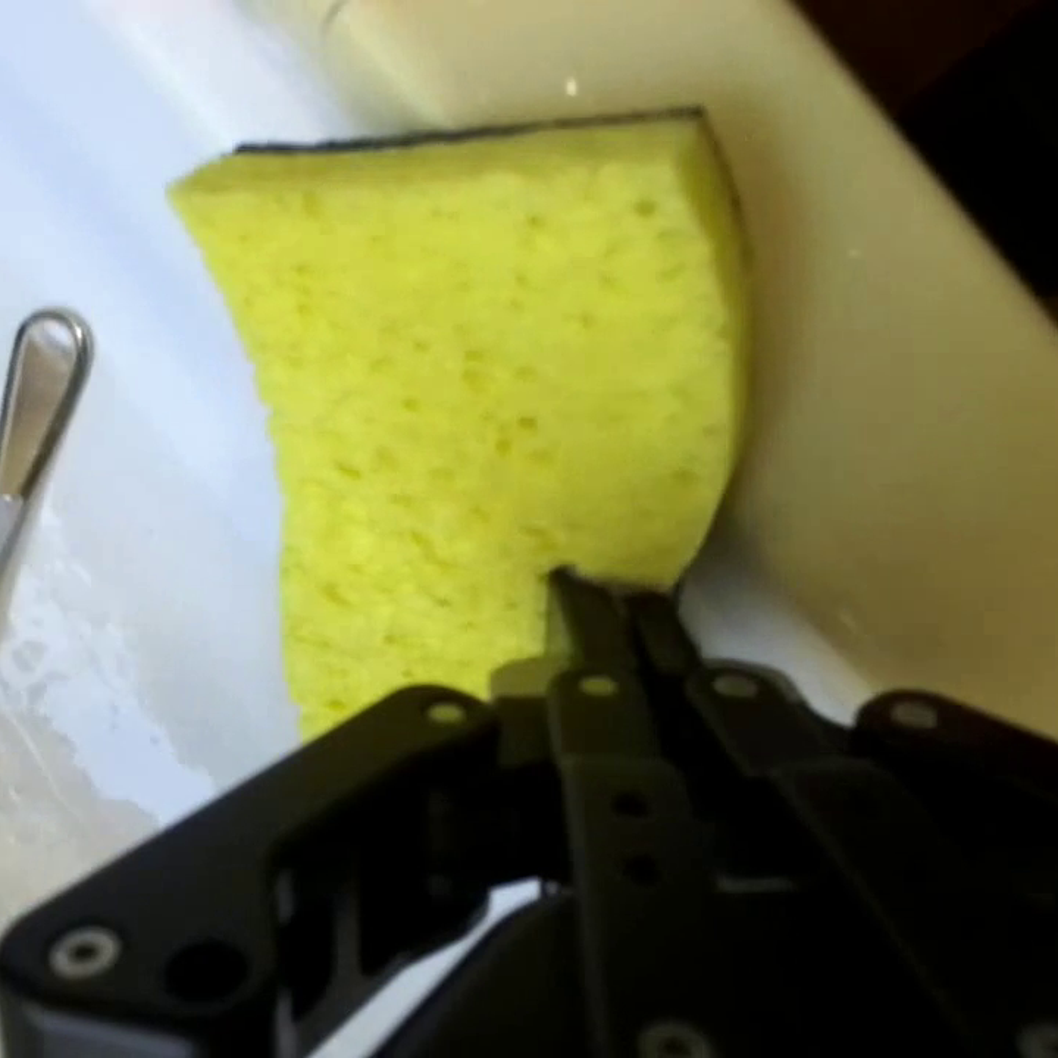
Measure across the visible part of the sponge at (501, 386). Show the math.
True span ≈ 6.9 cm
Edge pixels: (274, 442), (747, 327)
Apparent span = √((747 − 274)² + (442 − 327)²) = 487 px
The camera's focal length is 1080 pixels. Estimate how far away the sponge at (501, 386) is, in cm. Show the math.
Depth = focal length × true span / apparent span = 1080 × 6.9 / 487 = 15.3 cm
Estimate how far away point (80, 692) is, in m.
0.345
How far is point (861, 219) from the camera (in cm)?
15.3
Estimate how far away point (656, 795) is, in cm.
9.9
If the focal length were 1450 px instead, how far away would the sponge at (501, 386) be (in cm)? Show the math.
Depth = focal length × true span / apparent span = 1450 × 6.9 / 487 = 20.5 cm
